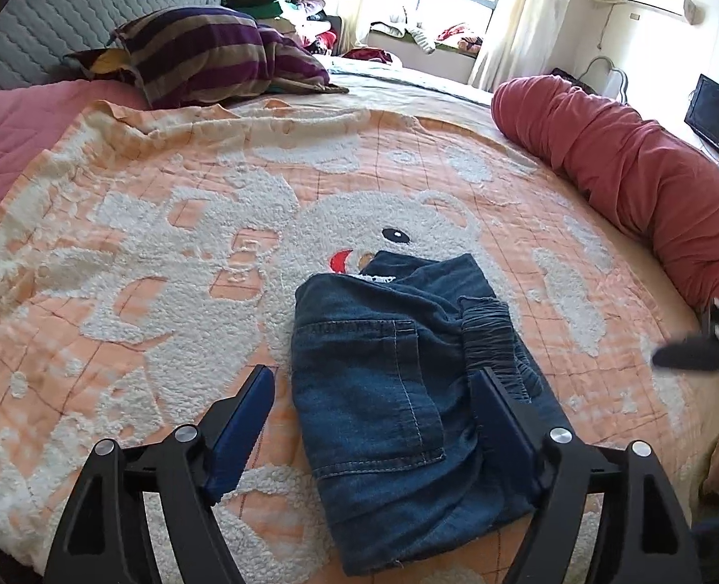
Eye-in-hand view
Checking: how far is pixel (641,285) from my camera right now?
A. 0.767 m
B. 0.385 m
B.
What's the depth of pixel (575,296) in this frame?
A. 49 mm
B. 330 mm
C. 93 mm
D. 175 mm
B.
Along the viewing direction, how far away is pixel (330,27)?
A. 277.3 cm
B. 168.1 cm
B.
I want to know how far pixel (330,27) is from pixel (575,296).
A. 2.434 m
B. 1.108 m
A.
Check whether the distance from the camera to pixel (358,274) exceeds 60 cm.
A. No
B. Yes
A.
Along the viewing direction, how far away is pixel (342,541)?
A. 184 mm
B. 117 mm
B.
